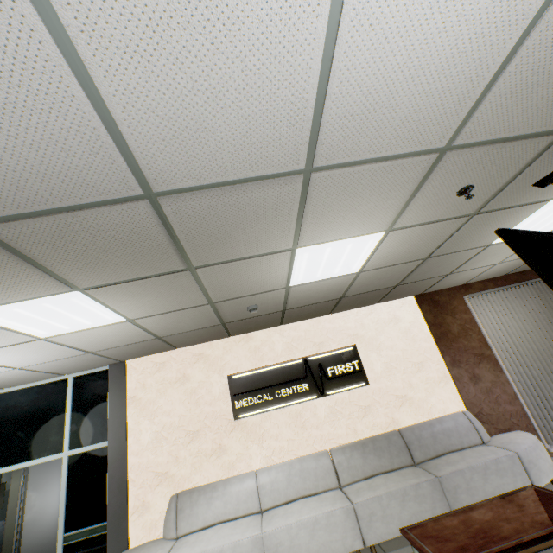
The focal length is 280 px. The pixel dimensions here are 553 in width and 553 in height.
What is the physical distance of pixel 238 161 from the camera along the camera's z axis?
1.61 m

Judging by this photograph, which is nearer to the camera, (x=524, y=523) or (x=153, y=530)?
(x=524, y=523)

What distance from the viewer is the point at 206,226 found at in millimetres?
2088

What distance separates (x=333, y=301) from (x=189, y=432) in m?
3.29

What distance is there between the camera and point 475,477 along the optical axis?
3.73 metres

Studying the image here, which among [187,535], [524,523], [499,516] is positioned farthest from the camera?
[187,535]

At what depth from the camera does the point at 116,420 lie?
15.3 ft

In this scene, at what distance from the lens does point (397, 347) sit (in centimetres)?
534

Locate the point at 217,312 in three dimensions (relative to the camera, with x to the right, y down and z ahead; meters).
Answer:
(-0.84, 0.51, 3.91)

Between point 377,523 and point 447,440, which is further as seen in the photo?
point 447,440

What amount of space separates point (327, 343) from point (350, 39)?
15.8 ft

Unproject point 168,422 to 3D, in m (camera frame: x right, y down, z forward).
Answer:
(-1.84, 2.48, 4.70)

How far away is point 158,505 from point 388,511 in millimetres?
3353

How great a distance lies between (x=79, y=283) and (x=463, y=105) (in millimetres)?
3089

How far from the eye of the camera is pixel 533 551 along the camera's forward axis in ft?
7.39

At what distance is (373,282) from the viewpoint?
434 cm

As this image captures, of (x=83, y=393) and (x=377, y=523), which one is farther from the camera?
(x=83, y=393)

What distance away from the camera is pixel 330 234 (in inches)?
104

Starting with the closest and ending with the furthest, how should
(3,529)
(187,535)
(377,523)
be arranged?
(377,523), (187,535), (3,529)

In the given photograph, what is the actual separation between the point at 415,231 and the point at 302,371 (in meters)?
3.21

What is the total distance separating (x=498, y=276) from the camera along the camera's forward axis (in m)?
6.04

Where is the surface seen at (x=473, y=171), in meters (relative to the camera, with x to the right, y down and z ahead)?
(1.61, -0.86, 2.25)

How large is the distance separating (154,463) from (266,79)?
5408mm
